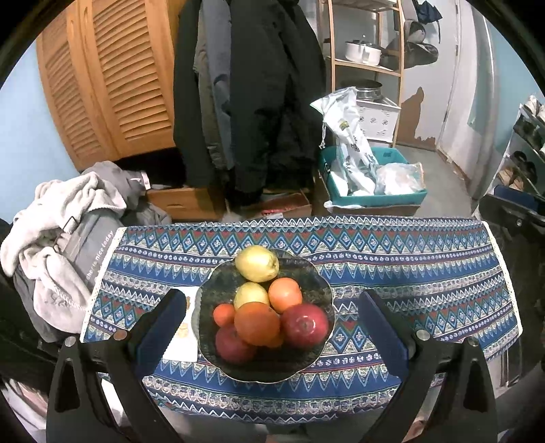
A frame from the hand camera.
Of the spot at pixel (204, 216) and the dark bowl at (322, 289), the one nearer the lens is the dark bowl at (322, 289).
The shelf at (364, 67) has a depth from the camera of 54.4 centimeters.
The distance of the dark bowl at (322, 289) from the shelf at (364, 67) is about 78.2 centimeters.
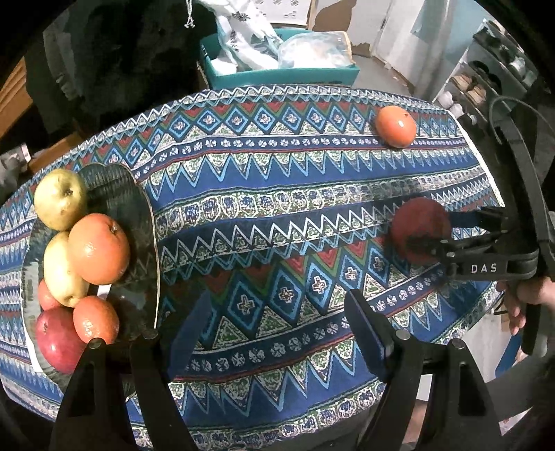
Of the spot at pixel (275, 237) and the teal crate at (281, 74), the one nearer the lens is the spot at pixel (275, 237).
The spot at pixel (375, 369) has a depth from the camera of 6.4 centimeters.
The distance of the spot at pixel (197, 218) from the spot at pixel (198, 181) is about 3.9 centimeters.
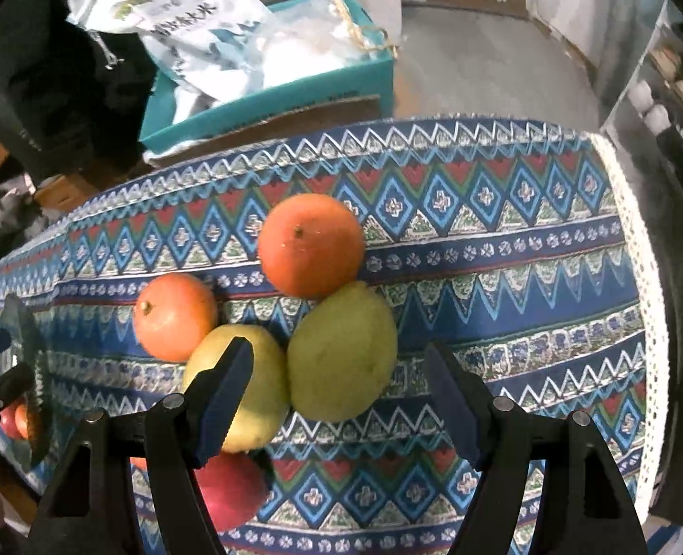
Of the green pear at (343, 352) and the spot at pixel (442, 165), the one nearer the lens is the green pear at (343, 352).
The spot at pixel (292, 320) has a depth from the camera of 20.7 centimeters.
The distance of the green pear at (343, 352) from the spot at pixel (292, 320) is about 7.6 centimeters.
